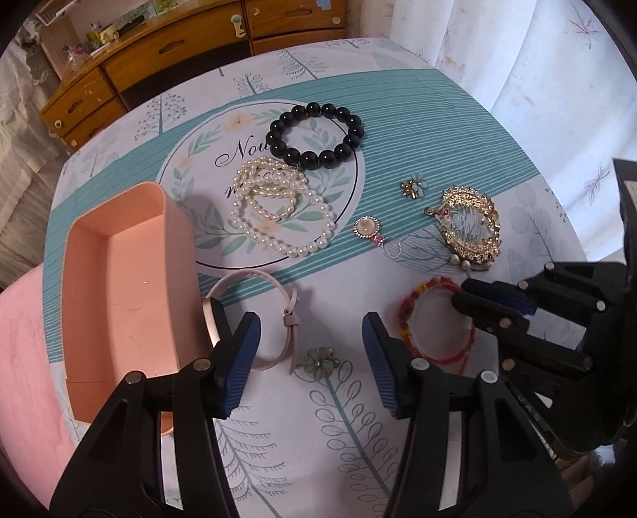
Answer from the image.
> Find the depth of the round pendant near (368, 231). Answer in millimetres.
174
> Please estimate how far the green flower brooch near (321, 361) lies from the spot at (444, 84). Answer in millimetres.
391
> What's the camera depth reading for the pink watch near (275, 319)? Answer in millimetres.
159
> Depth reading at the empty pink box near (120, 287)? Answer in millimetres.
168
